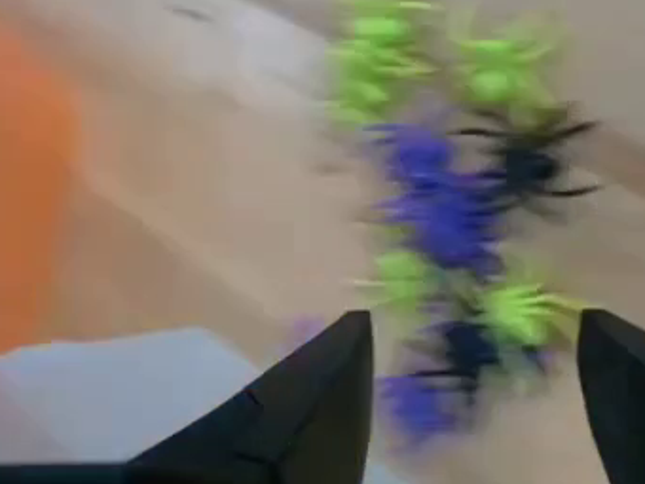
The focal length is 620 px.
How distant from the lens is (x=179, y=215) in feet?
0.727

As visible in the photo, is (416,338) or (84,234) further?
(84,234)

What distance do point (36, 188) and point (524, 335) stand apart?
0.686ft

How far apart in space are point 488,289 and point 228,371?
0.310 feet

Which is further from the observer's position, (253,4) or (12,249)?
(12,249)

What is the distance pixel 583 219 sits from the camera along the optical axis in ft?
0.445

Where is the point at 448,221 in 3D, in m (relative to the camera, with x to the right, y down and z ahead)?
(0.033, -0.005, 0.154)

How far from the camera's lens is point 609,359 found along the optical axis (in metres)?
0.085

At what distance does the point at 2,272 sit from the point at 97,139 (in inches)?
3.66

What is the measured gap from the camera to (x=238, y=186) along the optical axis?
0.202 meters

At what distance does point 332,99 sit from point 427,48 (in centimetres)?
3.3

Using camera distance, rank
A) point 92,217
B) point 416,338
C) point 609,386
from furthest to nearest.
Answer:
1. point 92,217
2. point 416,338
3. point 609,386

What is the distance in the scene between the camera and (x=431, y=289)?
0.163 metres

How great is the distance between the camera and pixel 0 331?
304 millimetres

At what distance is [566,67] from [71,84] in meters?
0.186

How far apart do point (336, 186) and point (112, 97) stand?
0.101 m

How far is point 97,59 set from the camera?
234mm

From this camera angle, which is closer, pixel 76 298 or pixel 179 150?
pixel 179 150

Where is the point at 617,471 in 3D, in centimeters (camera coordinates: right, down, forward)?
(4.3, 3.3, 8.4)

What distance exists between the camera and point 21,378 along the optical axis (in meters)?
0.167

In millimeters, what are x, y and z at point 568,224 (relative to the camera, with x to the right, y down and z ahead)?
(58, -4, 138)

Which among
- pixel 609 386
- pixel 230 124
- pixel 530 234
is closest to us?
pixel 609 386

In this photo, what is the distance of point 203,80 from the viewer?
0.204m
